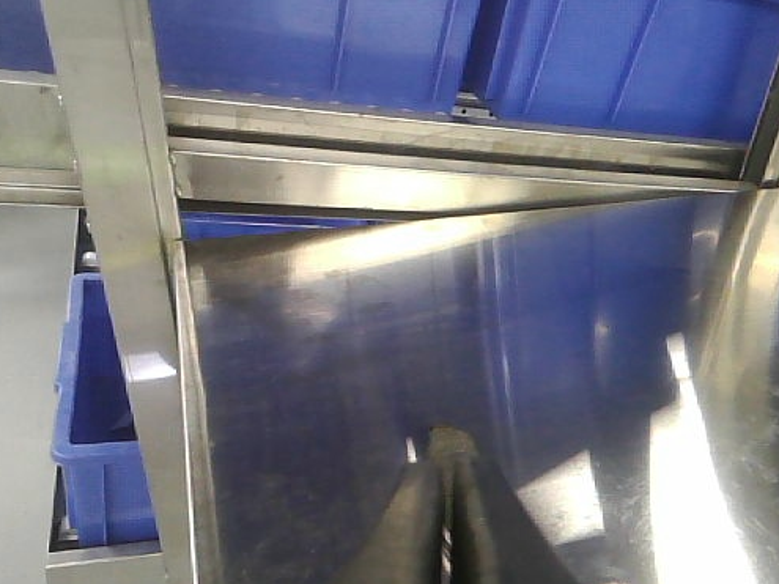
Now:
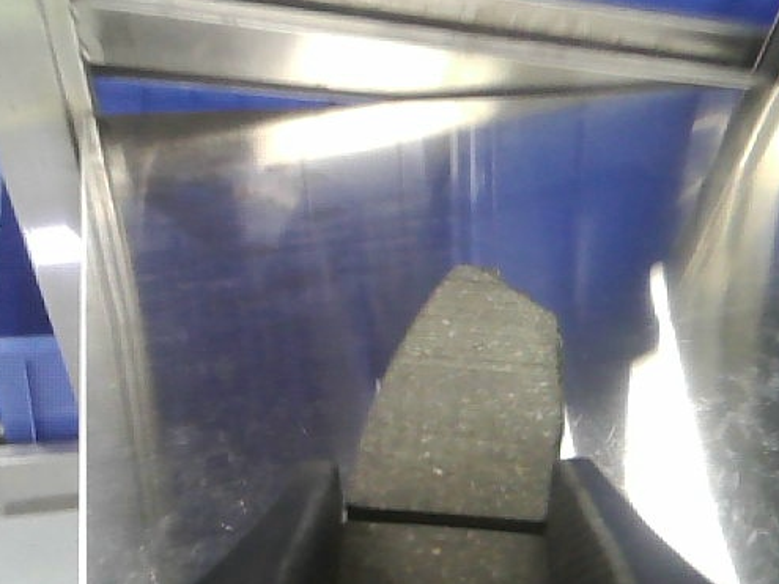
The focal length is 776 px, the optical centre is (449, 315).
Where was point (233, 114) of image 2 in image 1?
[295, 234]
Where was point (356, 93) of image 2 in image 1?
[397, 213]
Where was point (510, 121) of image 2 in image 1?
[528, 231]
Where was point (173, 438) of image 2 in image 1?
[261, 481]
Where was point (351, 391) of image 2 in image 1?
[406, 443]
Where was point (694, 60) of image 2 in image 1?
[686, 173]
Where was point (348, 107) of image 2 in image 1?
[390, 225]
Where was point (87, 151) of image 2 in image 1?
[175, 269]
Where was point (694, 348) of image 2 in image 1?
[699, 403]
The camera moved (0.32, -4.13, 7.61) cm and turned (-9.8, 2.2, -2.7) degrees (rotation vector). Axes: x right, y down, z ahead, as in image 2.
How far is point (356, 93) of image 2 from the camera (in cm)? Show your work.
In image 1: (397, 213)
Lens distortion: small
With the camera's turn undone = (397, 213) rotated by (9.8, -2.2, 2.7) degrees = (373, 70)
Parallax in y = 70 - 93 = -23 px
Pixels from centre = 70 - 315 = -245 px
Depth = (focal length × move down - pixels from centre × move ahead) / parallax = (776 × (-4.13) - (-245) × 7.61) / (-23) = (-3204.88 - (-1864.45)) / (-23) = -1340.43 / (-23) = 58.3 cm
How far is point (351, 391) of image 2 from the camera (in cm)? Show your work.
In image 1: (406, 443)
Lens distortion: small
With the camera's turn undone = (406, 443) rotated by (9.8, -2.2, 2.7) degrees = (374, 307)
Parallax in y = 307 - 391 = -84 px
Pixels from centre = 307 - 315 = -8 px
Depth = (focal length × move down - pixels from centre × move ahead) / parallax = (776 × (-4.13) - (-8) × 7.61) / (-84) = (-3204.88 - (-60.88)) / (-84) = -3144 / (-84) = 37.4 cm
